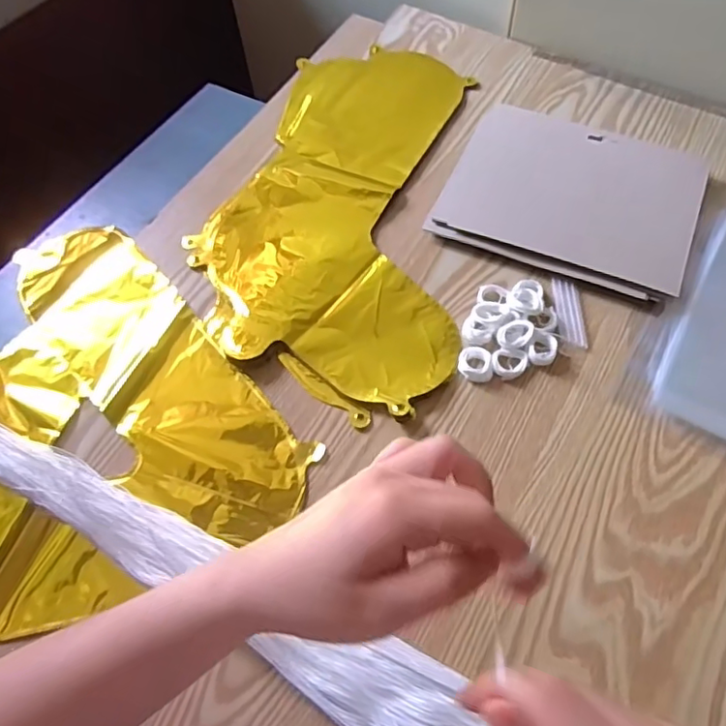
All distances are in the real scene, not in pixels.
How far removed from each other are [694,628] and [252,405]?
0.33 metres

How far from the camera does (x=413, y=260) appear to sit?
0.52 m

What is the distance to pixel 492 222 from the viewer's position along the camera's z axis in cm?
52.6

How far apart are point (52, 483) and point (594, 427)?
382 millimetres

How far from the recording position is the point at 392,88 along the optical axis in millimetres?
637

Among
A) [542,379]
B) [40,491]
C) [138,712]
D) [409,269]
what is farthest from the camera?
[409,269]

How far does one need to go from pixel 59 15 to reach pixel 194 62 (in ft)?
1.21

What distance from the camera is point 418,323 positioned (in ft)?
1.57

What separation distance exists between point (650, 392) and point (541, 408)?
82 millimetres

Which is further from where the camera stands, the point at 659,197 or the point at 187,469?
the point at 659,197

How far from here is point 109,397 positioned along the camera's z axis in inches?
18.20

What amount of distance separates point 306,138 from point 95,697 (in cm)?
51.6

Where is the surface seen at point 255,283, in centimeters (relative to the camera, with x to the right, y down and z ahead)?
(-9.2, -6.8, 50.1)

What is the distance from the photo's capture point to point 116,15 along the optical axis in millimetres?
1050

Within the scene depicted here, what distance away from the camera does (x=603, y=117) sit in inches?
23.70

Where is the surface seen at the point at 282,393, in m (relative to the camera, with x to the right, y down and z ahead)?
(-0.063, 0.024, 0.459)

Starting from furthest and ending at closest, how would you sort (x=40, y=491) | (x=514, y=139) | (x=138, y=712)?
(x=514, y=139) → (x=40, y=491) → (x=138, y=712)

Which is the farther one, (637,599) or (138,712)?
(637,599)

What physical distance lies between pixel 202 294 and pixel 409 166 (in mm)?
235

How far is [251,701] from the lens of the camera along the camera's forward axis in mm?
355

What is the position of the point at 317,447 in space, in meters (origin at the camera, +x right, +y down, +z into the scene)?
(-0.033, 0.062, 0.428)

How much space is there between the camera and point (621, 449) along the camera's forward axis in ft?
1.39

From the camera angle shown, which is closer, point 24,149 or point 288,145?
point 288,145
